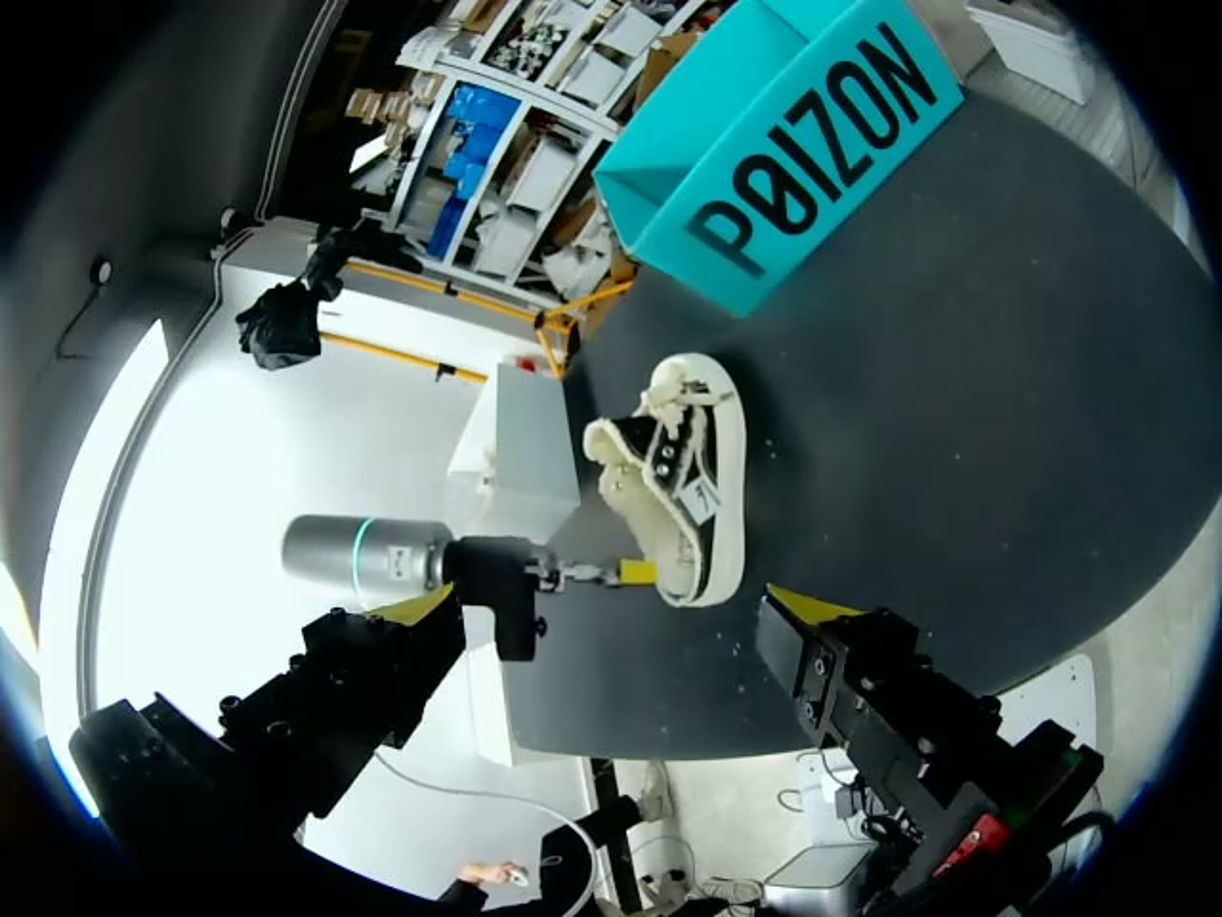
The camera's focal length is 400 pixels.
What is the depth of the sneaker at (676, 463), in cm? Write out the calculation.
True size ~ 21.0 cm
Edge pixels: (649, 390), (728, 599)
Size in pixels = sqrt((728 - 649)**2 + (599 - 390)**2) = 223 px
Distance from the camera = focal length * true size / size in pixels = 400 * 21.0 / 223 = 37.7 cm
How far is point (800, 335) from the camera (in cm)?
34.0
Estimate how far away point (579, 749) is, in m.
0.48
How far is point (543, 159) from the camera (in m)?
1.66
